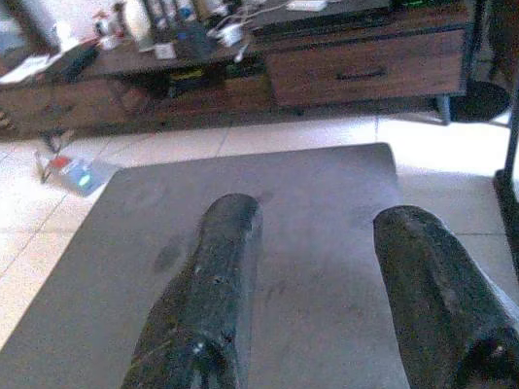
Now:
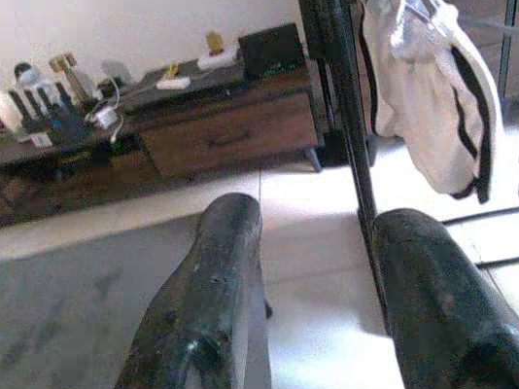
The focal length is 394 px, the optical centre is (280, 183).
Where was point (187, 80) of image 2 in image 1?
[322, 2]
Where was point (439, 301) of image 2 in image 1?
on the gripper
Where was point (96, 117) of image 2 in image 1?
[221, 33]
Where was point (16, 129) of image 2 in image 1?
[140, 38]
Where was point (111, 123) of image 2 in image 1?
[236, 40]
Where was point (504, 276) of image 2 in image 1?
out of view
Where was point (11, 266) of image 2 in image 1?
[148, 171]
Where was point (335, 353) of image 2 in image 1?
hidden
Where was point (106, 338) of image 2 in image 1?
[263, 260]
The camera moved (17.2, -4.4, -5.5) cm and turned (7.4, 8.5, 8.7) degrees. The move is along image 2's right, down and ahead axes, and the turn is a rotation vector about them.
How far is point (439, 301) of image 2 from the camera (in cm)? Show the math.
Match in image 1: it moves with the camera, so can't triangulate
Estimated depth: about 6.7 cm
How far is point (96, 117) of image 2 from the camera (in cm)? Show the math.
Match in image 1: (221, 33)
Lens distortion: small
Corrected for the turn = (221, 33) rotated by (-7.4, -8.5, -8.7) degrees = (145, 99)
Parallax in x = 145 - 96 = 49 px
Pixels from centre = 145 - 280 = -135 px
Depth = (focal length * move right - pixels from centre * move ahead) / parallax = (394 * 17.2 - (-135) * (-5.5)) / 49 = (6776.8 - 742.5) / 49 = 6034.3 / 49 = 123.1 cm
